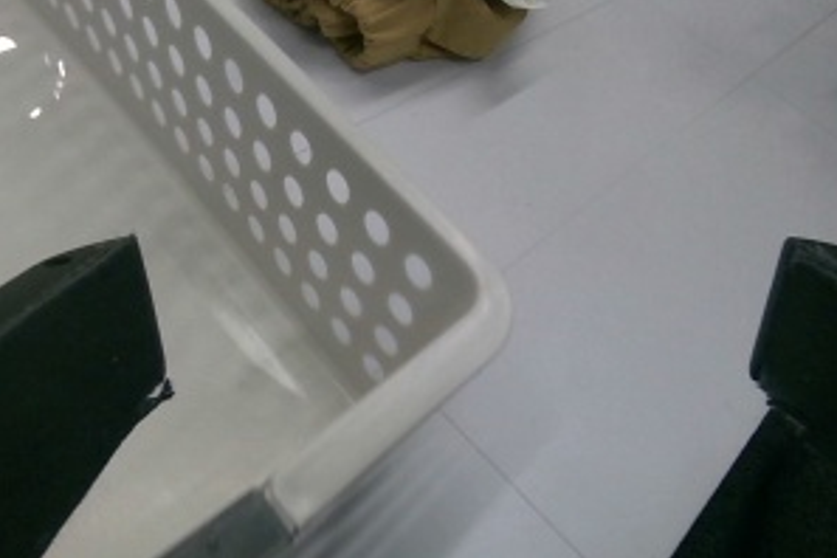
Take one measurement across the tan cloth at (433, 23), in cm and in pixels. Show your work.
True size: about 10.2 cm
Opposite edges: (300, 23), (517, 23)
Size in the image = 517 - 300 = 217 px
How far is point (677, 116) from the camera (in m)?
0.324
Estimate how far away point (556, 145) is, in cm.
28.9
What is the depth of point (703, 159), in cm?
31.0
